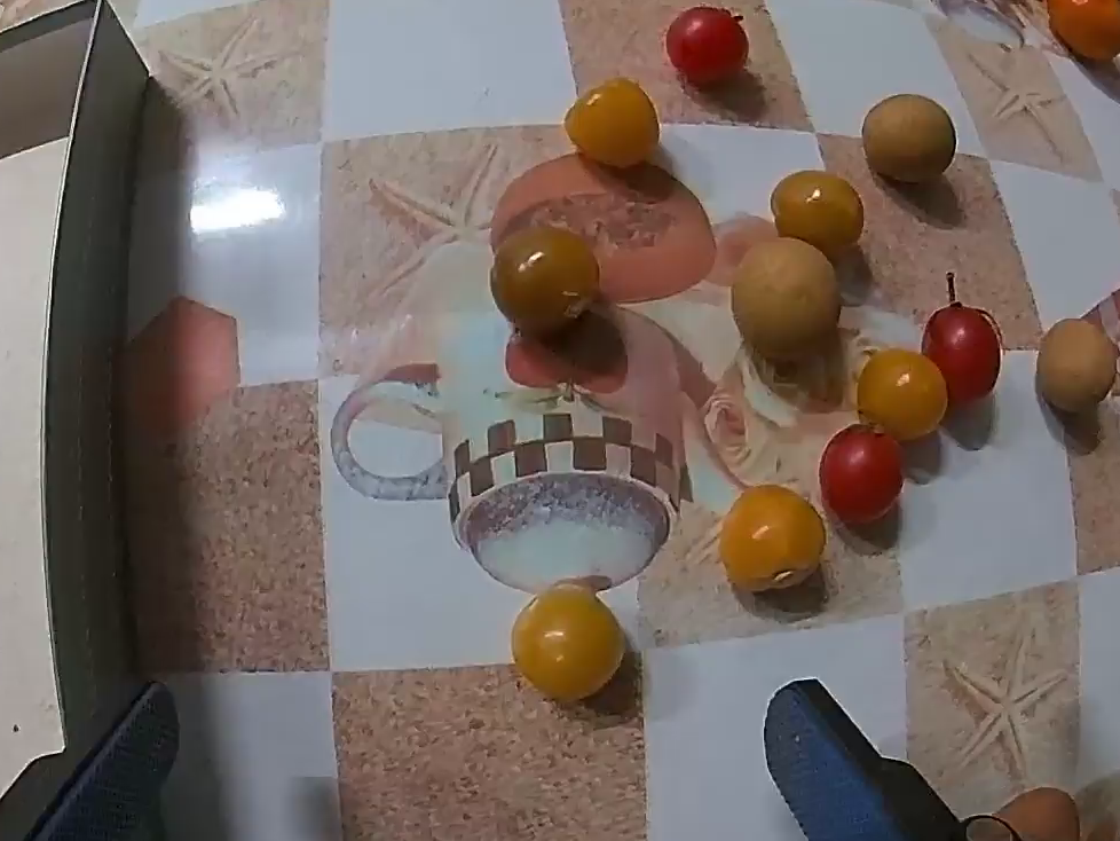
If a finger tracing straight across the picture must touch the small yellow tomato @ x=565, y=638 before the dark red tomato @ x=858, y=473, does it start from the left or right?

Left.

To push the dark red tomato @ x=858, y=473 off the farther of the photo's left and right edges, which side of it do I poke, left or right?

Right.

